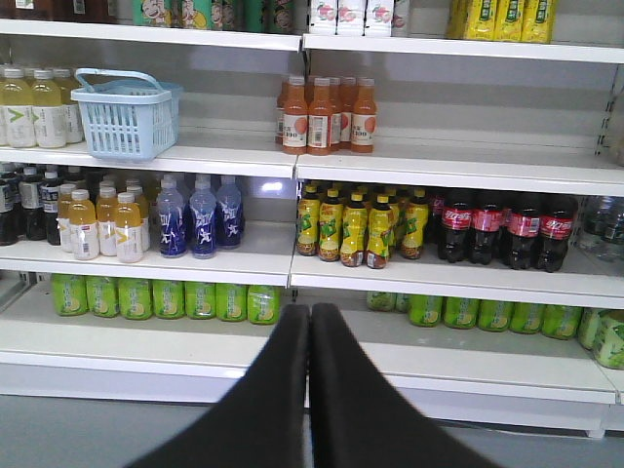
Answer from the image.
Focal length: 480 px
nearer item, the point at 176,64 vs the point at 330,336 ... point at 330,336
measured depth of the point at 259,222 (metres) ... 1.60
camera-to-point at 375,279 distance (metres) ... 1.27
sensor-to-point at 110,207 distance (metres) ... 1.28
depth diff the point at 526,422 - the point at 319,29 (metres) ... 0.20
